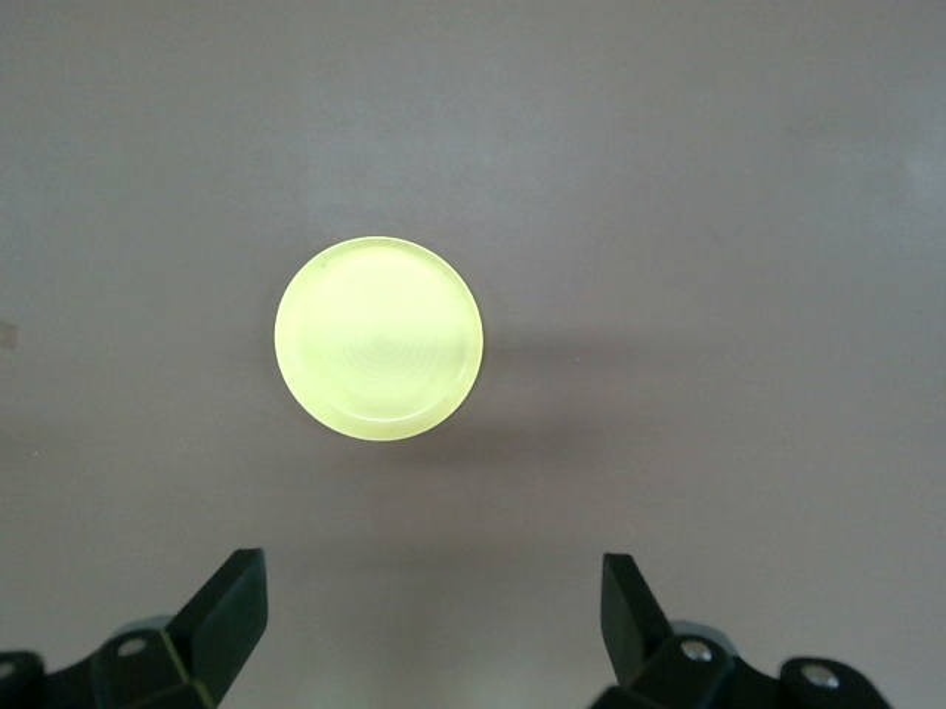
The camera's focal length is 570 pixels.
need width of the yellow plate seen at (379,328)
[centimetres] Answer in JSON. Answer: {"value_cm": 18.6}
